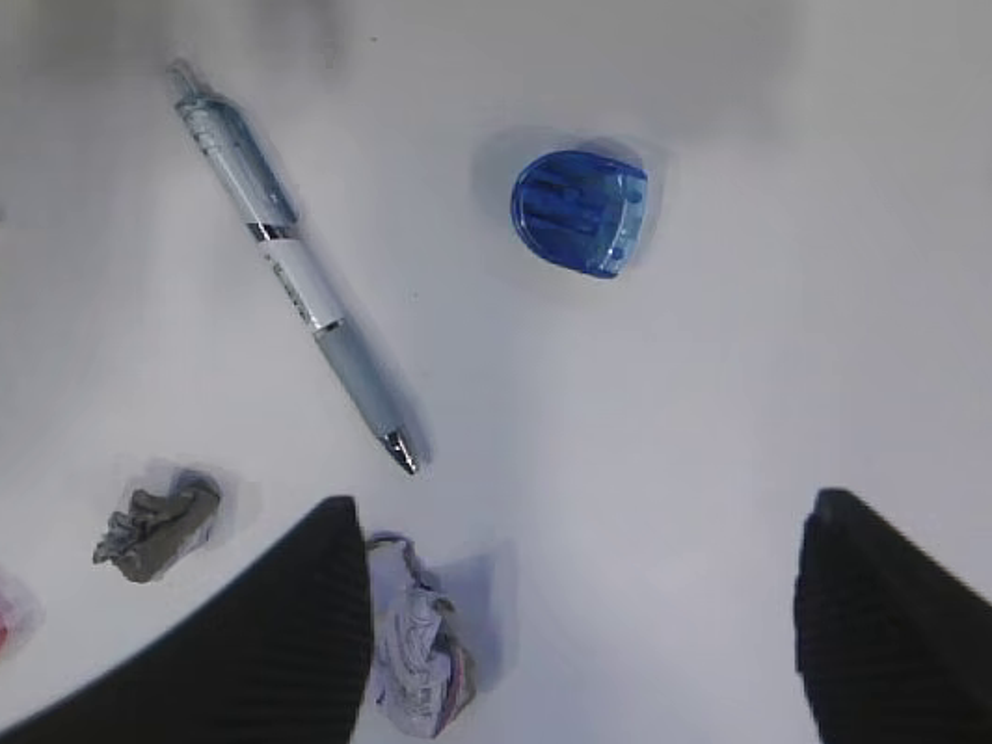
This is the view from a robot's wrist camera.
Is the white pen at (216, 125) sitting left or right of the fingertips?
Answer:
left
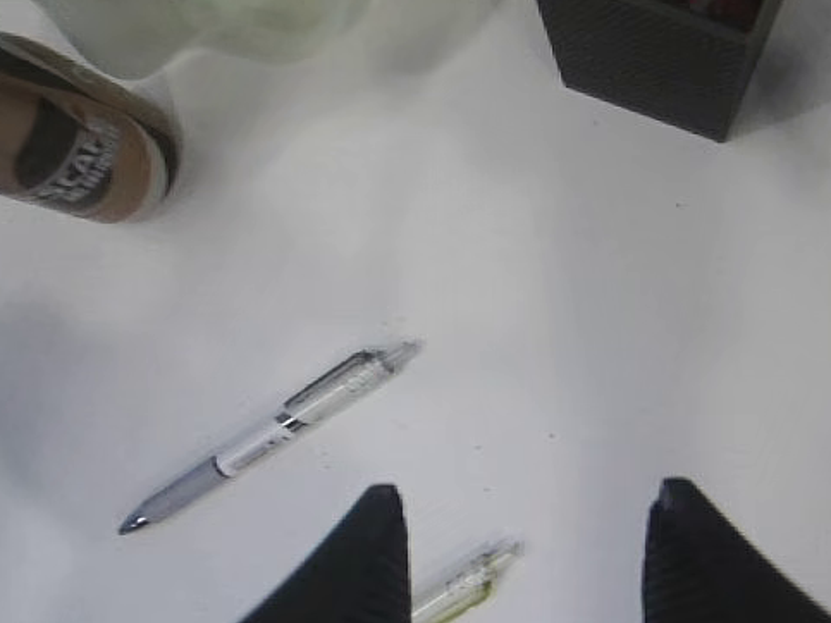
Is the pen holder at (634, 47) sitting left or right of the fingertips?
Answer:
right
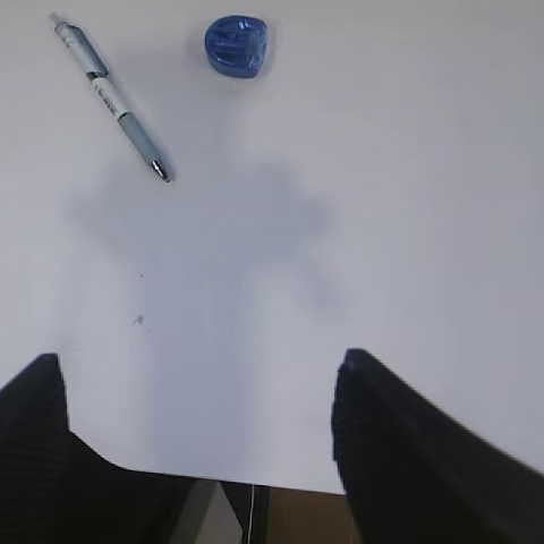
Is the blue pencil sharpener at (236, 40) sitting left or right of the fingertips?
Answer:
right
